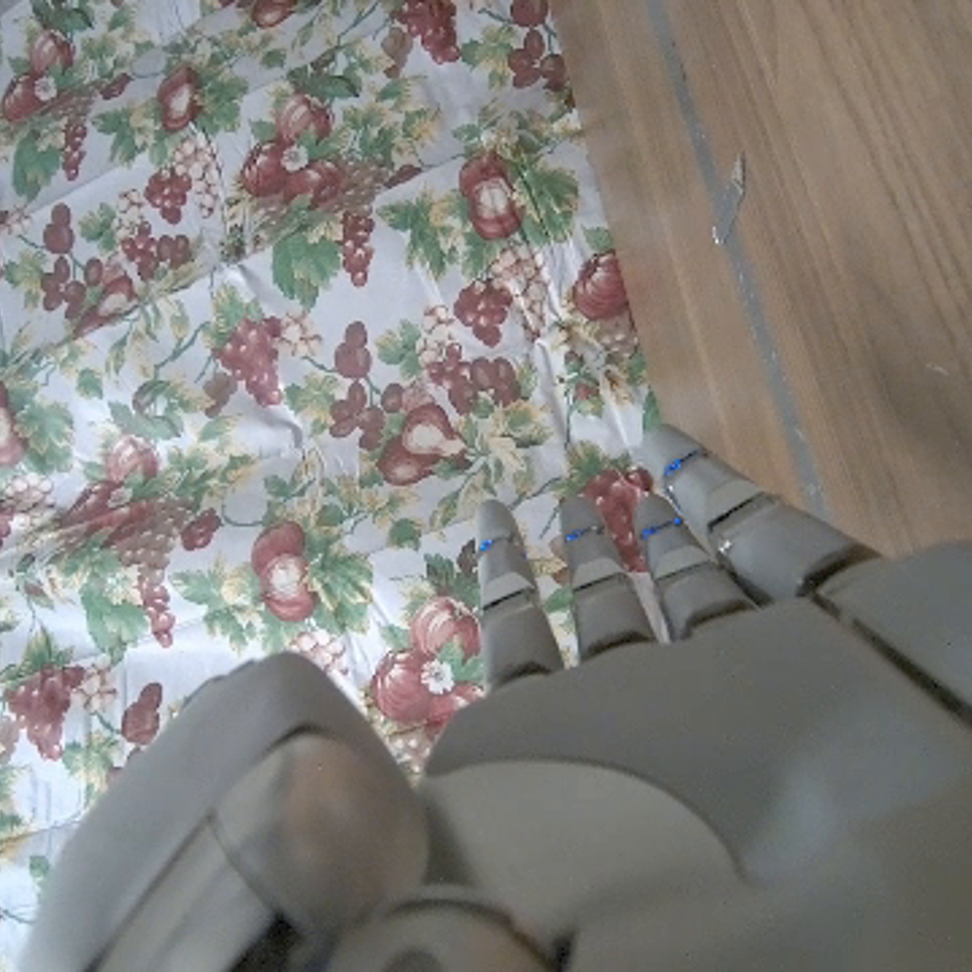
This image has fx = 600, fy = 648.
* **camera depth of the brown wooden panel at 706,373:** 380 mm.
